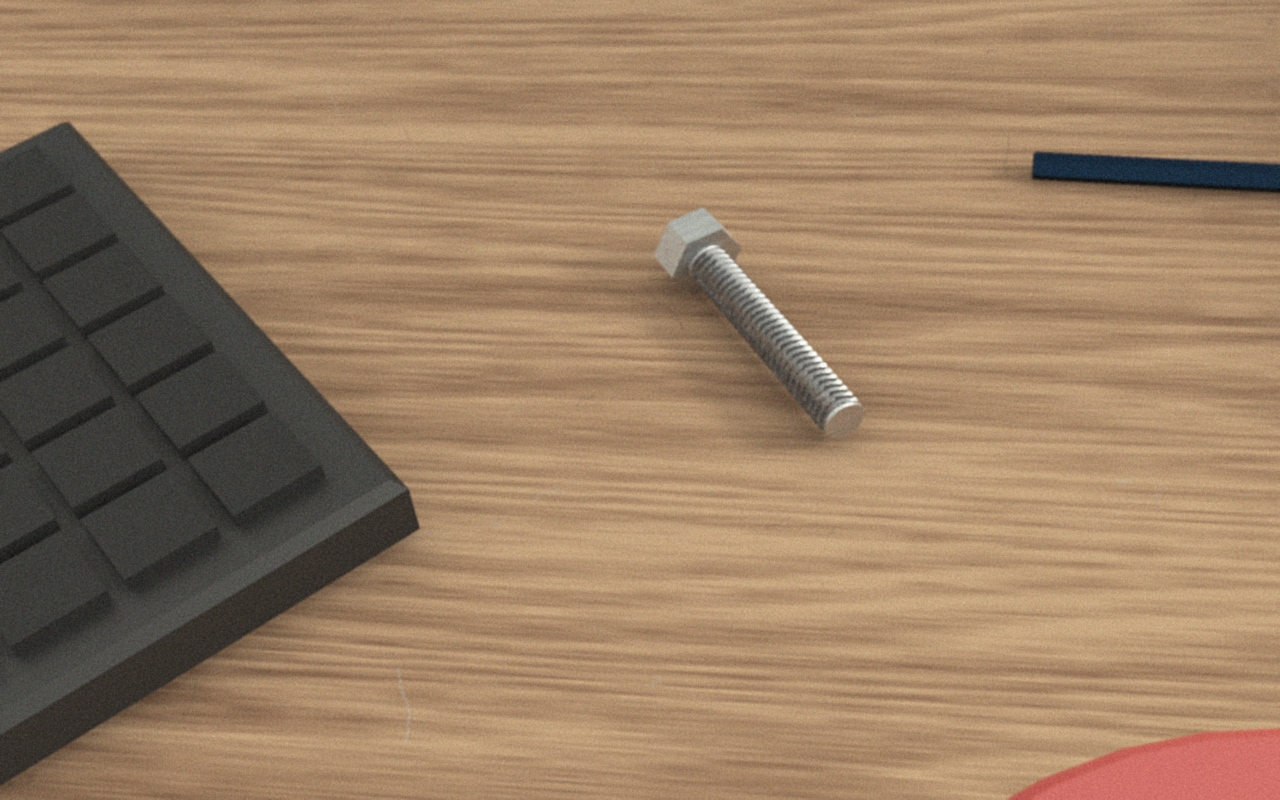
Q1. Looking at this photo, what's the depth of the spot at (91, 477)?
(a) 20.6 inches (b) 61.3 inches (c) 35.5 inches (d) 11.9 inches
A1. d

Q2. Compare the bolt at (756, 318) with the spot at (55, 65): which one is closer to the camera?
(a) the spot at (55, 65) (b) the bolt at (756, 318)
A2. b

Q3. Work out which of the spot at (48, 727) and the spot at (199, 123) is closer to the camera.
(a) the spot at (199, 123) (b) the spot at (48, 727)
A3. b

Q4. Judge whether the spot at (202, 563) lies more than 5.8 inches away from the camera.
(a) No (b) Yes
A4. b

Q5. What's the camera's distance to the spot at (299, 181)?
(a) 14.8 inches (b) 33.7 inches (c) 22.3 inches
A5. a

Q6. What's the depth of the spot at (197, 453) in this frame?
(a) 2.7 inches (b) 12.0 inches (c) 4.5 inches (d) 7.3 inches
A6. b

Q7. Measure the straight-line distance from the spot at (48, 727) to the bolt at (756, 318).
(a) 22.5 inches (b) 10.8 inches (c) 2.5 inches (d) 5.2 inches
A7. d

